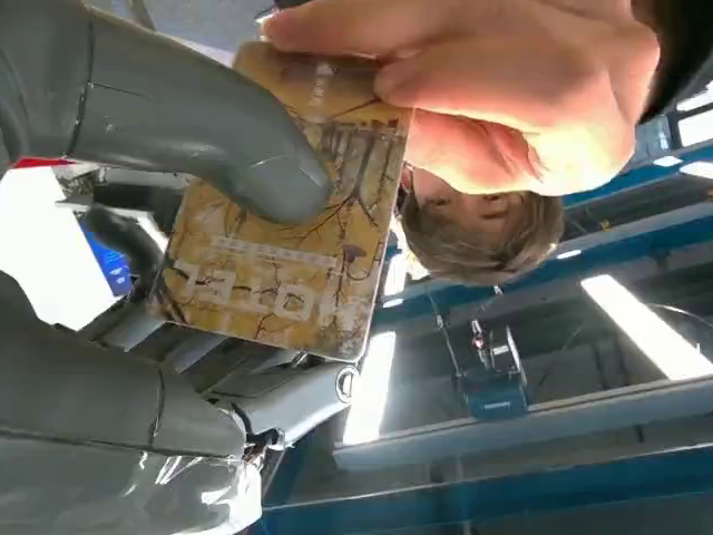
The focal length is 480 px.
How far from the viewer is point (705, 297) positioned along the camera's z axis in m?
3.507

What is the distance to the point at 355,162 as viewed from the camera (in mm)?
123

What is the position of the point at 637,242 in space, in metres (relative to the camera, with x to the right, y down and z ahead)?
(2.175, -0.195, 3.920)

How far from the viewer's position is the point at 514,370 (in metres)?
2.203

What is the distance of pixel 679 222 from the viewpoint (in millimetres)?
3810

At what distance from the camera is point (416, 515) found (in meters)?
2.424

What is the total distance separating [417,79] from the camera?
0.124 m

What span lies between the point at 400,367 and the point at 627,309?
5.378ft

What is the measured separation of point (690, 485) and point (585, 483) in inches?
14.90

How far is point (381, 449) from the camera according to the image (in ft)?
8.764

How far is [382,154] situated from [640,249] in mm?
4424

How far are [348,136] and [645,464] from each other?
2.436 metres

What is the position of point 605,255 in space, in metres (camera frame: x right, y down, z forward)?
(1.968, -0.093, 3.993)

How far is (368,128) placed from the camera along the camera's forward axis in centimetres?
12.5
